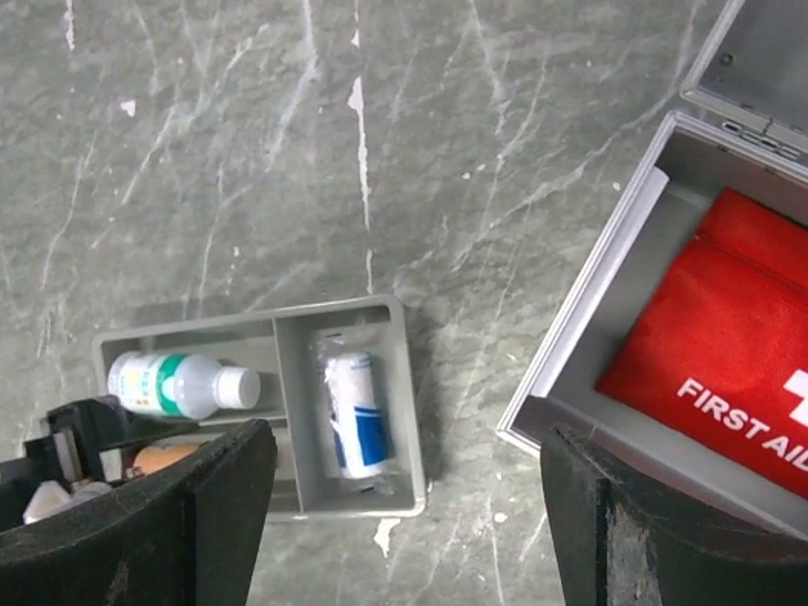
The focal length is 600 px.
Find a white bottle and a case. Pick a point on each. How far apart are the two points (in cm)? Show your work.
White bottle: pixel (164, 384), depth ~ 40.7 cm
Case: pixel (794, 92), depth ~ 25.4 cm
Gap across the image ~ 35.9 cm
Depth gap = 40.7 - 25.4 = 15.3 cm
Distance = sqrt(gap across the image**2 + depth gap**2) = sqrt(35.9**2 + 15.3**2) = 39.0 cm
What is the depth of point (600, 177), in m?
0.368
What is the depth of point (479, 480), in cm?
40.9
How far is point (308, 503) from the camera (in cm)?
41.4
